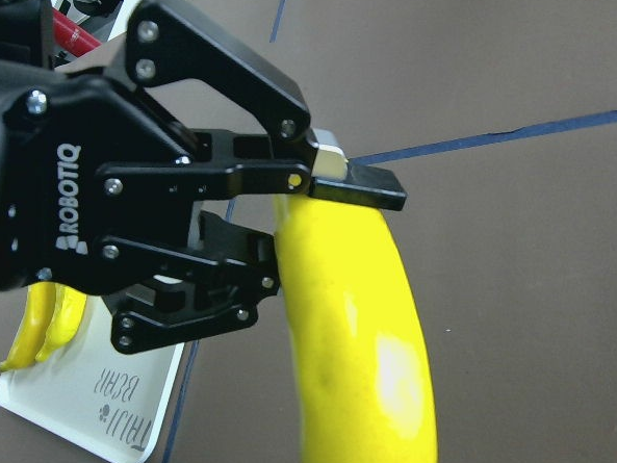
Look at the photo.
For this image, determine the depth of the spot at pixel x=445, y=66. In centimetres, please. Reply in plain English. The spot at pixel x=445, y=66 is at a depth of 43.5cm.
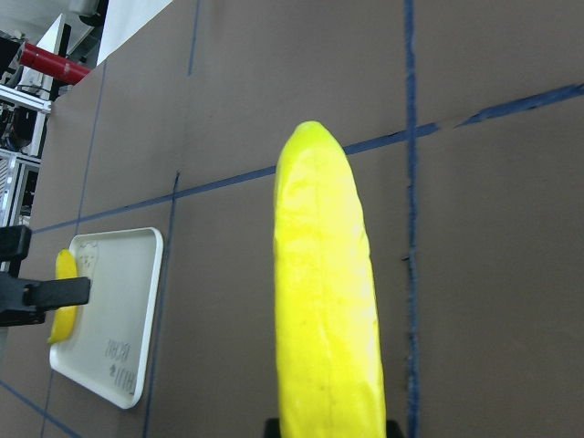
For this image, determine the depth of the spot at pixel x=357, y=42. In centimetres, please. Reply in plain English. The spot at pixel x=357, y=42 is at a depth of 44.5cm.
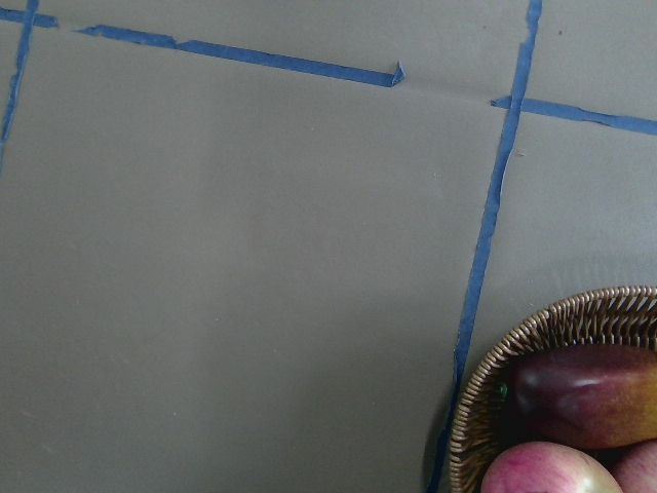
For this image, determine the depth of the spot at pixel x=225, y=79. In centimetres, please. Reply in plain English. The spot at pixel x=225, y=79 is at a depth of 37.4cm.
